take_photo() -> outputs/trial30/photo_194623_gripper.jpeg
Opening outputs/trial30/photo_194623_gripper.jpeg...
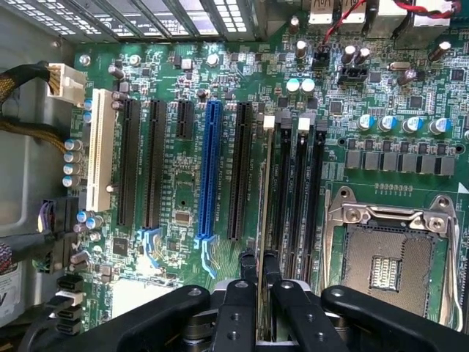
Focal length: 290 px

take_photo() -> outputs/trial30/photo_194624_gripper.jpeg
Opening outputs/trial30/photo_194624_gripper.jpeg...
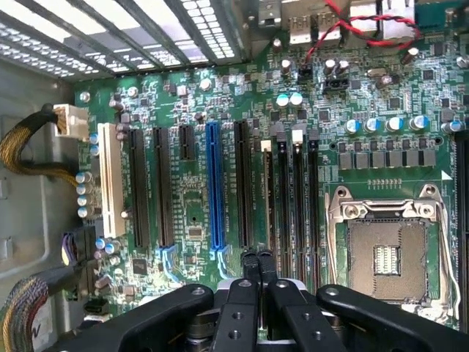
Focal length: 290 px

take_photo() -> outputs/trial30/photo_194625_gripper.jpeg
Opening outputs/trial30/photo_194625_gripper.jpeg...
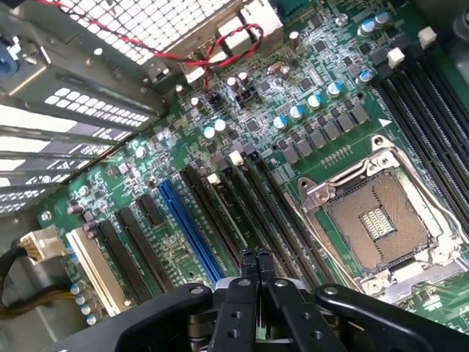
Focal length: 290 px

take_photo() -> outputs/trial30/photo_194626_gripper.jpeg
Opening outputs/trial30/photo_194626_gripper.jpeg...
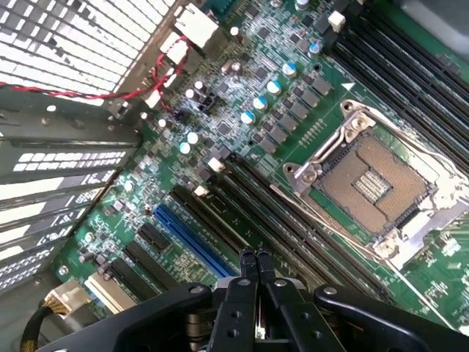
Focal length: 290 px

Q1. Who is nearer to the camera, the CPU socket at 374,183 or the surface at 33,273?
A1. CPU socket at 374,183

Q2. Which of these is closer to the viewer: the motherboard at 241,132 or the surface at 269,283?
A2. surface at 269,283

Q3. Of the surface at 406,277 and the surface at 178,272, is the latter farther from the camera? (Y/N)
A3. Y

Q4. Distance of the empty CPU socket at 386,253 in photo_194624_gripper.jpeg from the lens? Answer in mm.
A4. 194

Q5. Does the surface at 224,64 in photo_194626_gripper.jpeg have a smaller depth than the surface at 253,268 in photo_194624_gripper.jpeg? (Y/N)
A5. N

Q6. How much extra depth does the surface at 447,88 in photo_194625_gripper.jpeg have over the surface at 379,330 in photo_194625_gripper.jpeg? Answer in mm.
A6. 95

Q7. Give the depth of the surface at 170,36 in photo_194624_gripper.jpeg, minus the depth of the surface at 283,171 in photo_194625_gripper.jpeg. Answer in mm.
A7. -35

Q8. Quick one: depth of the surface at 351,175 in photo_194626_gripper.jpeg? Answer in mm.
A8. 191

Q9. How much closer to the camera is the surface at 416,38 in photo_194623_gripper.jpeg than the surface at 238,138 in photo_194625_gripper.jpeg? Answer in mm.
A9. 47

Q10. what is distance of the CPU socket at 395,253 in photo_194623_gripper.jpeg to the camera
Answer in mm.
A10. 174

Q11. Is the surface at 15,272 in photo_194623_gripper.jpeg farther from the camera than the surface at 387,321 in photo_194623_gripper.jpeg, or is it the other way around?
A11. surface at 15,272 in photo_194623_gripper.jpeg

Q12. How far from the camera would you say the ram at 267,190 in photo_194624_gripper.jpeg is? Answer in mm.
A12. 206

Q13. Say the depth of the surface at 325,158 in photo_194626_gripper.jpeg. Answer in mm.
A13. 192

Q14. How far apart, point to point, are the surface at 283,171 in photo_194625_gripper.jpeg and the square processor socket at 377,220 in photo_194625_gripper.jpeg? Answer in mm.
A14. 71

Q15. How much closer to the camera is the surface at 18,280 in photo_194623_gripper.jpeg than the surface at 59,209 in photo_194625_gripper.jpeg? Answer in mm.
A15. 36

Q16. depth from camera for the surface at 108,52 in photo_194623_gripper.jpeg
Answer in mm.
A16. 212

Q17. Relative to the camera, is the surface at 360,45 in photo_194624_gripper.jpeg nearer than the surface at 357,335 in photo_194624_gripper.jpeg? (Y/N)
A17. N

